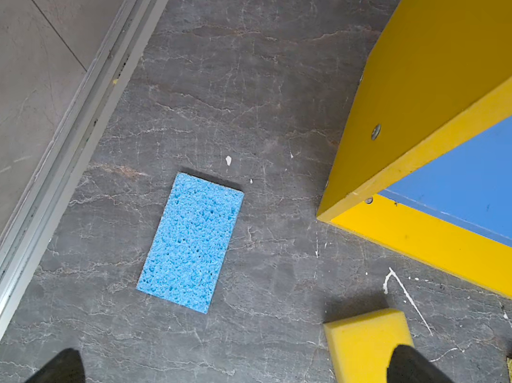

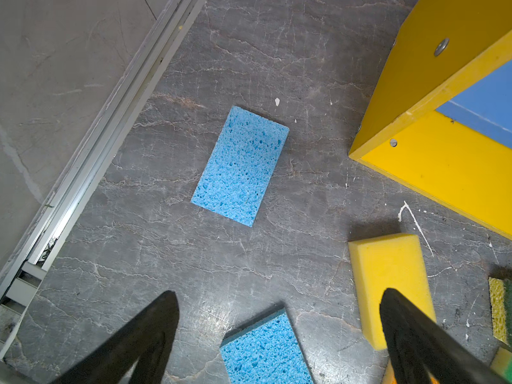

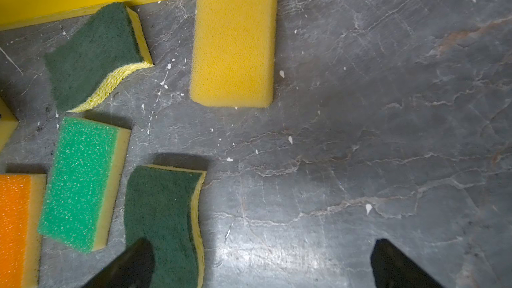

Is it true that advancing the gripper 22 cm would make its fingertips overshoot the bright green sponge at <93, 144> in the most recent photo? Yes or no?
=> yes
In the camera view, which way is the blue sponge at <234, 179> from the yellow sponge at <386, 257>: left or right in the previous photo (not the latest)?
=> left
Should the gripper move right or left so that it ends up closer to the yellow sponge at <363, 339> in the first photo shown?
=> right
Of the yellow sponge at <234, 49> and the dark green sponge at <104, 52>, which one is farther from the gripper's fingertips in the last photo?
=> the dark green sponge
